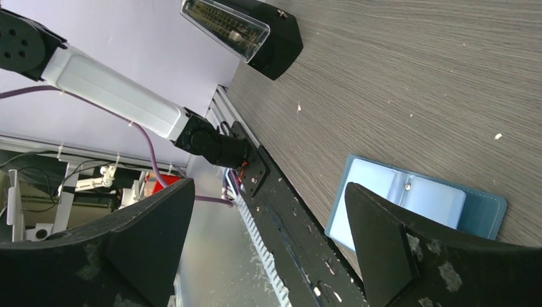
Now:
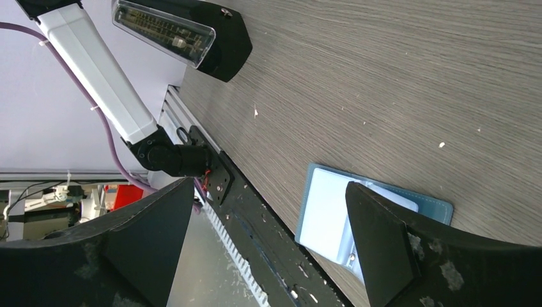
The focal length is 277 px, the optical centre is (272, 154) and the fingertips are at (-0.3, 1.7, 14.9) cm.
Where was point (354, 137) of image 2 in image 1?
[399, 129]
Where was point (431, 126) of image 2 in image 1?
[486, 117]
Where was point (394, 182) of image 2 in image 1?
[439, 176]
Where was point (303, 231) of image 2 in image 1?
[335, 223]
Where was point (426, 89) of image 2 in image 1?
[484, 79]
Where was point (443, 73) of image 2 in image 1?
[505, 62]
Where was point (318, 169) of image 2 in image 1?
[357, 161]
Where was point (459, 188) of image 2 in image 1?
[517, 182]
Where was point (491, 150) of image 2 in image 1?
out of view
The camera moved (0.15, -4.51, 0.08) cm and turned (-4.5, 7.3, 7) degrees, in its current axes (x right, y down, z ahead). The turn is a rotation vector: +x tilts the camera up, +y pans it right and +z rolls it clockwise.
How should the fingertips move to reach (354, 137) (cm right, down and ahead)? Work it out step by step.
In image 1: (399, 129)
Lens distortion: small
Without the rotation = (399, 129) rotated by (4.5, -7.3, -7) degrees = (355, 96)
Parallax in y = 96 - 137 = -41 px
Pixels from centre = 96 - 154 = -58 px
Depth = (focal length · move down - pixels from centre · move ahead) / parallax = (277 · (-4.51) - (-58) · 0.08) / (-41) = (-1249.27 - (-4.64)) / (-41) = -1244.63 / (-41) = 30.4 cm
Right of the camera = (x - centre x) · depth / focal length = (354 - 272) · 30.4 / 277 = 9.0 cm
Down from the camera = (y - centre y) · depth / focal length = (137 - 154) · 30.4 / 277 = -1.9 cm
Offset = (right, down, depth) - fingertips = (9.0, -1.9, 30.4) - (-0.3, 1.7, 14.9) = (9.3, -3.6, 15.5) cm
Between the fingers? no
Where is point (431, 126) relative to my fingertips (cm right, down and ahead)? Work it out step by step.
In image 1: (486, 117)
Lens distortion: small
Without the rotation = (486, 117) rotated by (4.5, -7.3, -7) degrees = (431, 76)
Parallax in y = 76 - 126 = -50 px
Pixels from centre = 76 - 154 = -78 px
Depth = (focal length · move down - pixels from centre · move ahead) / parallax = (277 · (-4.51) - (-78) · 0.08) / (-50) = (-1249.27 - (-6.24)) / (-50) = -1243.03 / (-50) = 24.9 cm
Right of the camera = (x - centre x) · depth / focal length = (431 - 272) · 24.9 / 277 = 14.3 cm
Down from the camera = (y - centre y) · depth / focal length = (126 - 154) · 24.9 / 277 = -2.5 cm
Offset = (right, down, depth) - fingertips = (14.3, -2.5, 24.9) - (-0.3, 1.7, 14.9) = (14.6, -4.2, 10.0) cm
Between the fingers? no
